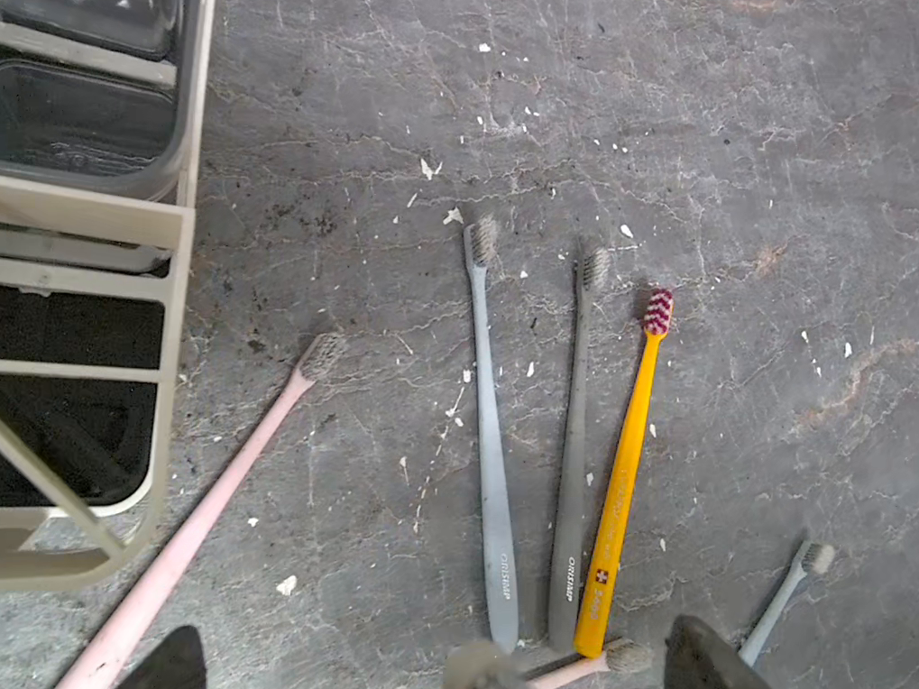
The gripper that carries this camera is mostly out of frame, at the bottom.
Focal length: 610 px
1. How far away from the viewer does the yellow brush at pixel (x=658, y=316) sit?
~32.9 centimeters
2. Give me the depth of the grey toothbrush at pixel (x=592, y=271).
~31.6 centimeters
3. The grey toothbrush at pixel (x=592, y=271) sideways from the fingers: how far?
Right 8.1 centimeters
4. Which side of the fingers is the yellow brush on, and how far over?
Right 12.0 centimeters
